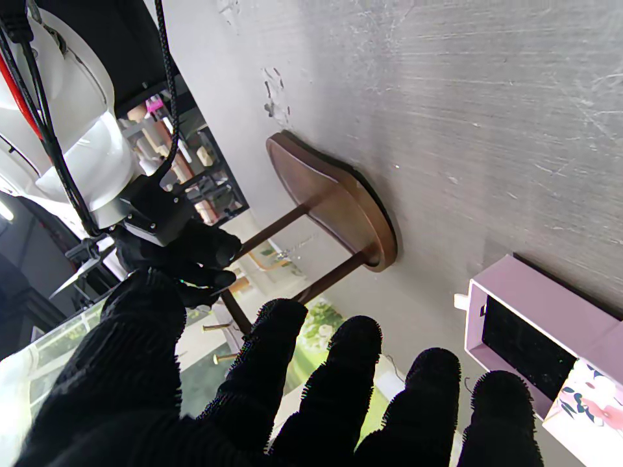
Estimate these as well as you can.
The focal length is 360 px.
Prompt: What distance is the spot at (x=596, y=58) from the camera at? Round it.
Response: Roughly 13 centimeters

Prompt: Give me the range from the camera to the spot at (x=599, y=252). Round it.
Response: Roughly 17 centimeters

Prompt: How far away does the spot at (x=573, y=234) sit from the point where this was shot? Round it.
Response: Roughly 17 centimeters

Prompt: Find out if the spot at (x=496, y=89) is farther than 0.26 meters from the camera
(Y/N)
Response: N

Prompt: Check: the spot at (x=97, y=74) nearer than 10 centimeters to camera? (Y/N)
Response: N

